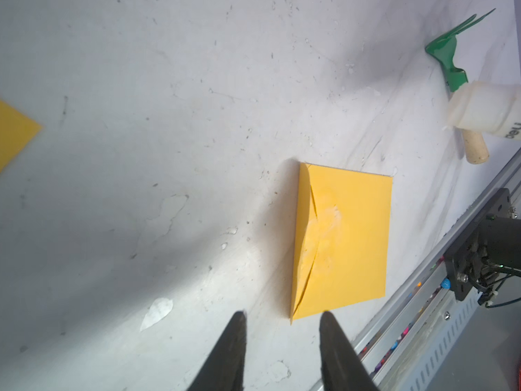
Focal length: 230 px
How far must the end effector travel sideways and vertically to aim directly at the wooden handle at pixel [475, 148]? Roughly is fine.

23 centimeters right, 0 centimeters up

How far must the end effector travel sideways and vertically to aim directly at the glue stick at pixel [499, 112]? Roughly is fine.

11 centimeters right, 7 centimeters up

